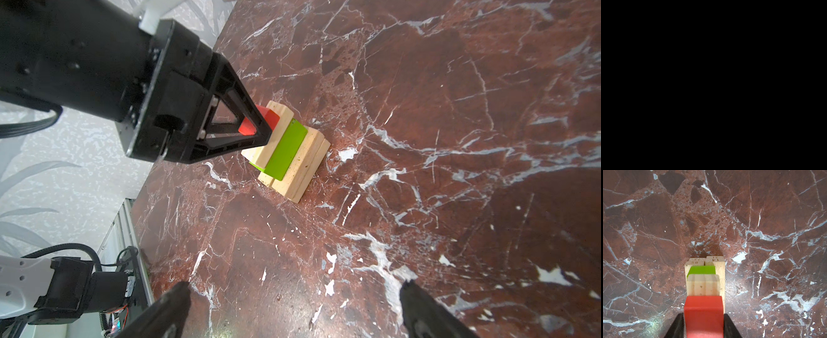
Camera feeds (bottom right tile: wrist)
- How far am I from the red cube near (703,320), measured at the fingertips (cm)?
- It measures 1.5cm.
